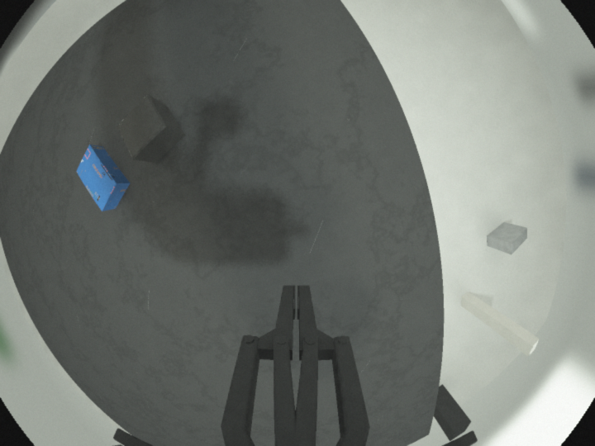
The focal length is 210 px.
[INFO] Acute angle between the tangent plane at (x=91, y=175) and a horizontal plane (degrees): 0
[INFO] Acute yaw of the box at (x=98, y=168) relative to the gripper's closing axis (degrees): 44
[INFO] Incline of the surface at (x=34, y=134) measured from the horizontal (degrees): 0
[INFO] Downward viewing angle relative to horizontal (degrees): 79
